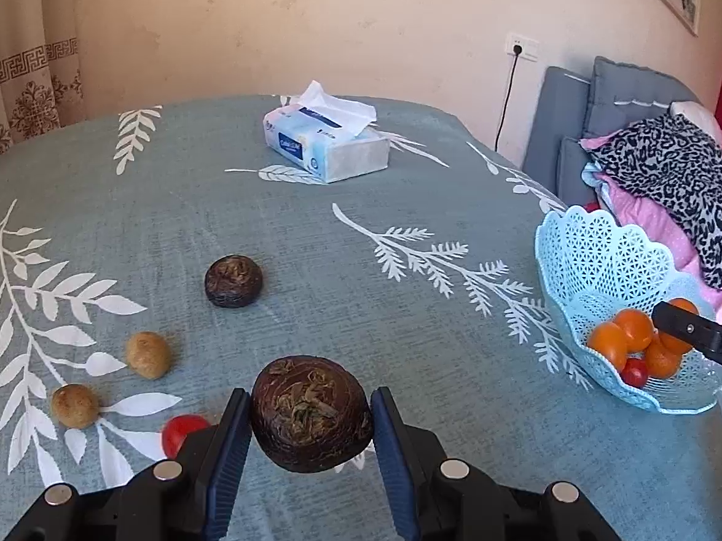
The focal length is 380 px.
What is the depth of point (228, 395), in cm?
20.7
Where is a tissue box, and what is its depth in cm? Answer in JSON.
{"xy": [327, 142], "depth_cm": 35.1}
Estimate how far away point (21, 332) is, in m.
0.22
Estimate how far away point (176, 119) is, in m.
0.45
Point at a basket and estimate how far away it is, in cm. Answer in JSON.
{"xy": [598, 265], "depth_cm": 28.8}
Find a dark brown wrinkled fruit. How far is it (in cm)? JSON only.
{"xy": [310, 412], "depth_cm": 10.6}
